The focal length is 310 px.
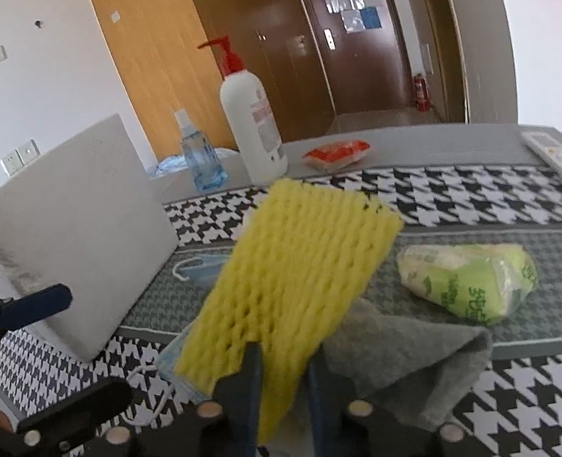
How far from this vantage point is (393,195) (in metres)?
0.277

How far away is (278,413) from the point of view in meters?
0.103

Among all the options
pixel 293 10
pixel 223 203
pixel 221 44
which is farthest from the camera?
pixel 293 10

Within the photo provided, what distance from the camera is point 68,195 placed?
0.649 feet

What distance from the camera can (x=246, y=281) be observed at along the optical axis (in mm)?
131

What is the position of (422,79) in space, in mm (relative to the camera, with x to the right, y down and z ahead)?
(1560, -1737, 2893)

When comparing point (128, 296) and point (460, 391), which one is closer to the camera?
point (460, 391)

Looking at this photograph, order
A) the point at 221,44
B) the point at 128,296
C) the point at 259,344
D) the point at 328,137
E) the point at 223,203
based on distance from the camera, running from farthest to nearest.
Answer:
the point at 328,137
the point at 223,203
the point at 221,44
the point at 128,296
the point at 259,344

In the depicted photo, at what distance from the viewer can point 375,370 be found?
0.370ft

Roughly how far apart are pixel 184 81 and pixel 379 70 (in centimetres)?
268.9

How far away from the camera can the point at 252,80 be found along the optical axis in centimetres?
33.0

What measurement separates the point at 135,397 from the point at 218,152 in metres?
1.396

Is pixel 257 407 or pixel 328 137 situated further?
pixel 328 137

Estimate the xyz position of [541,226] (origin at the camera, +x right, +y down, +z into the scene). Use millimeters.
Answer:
(212, -11, 181)

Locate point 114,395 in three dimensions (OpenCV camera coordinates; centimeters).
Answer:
(-6.6, 6.3, 9.3)

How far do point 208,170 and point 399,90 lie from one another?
3.551m

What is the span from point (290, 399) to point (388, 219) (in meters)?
0.083

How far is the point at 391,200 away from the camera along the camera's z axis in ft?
0.884

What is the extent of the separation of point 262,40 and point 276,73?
0.272 m

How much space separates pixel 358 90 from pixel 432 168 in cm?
355.7

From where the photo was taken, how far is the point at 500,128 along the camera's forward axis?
36.2 cm

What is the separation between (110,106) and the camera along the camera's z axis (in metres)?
1.329

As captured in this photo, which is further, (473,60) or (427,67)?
(427,67)
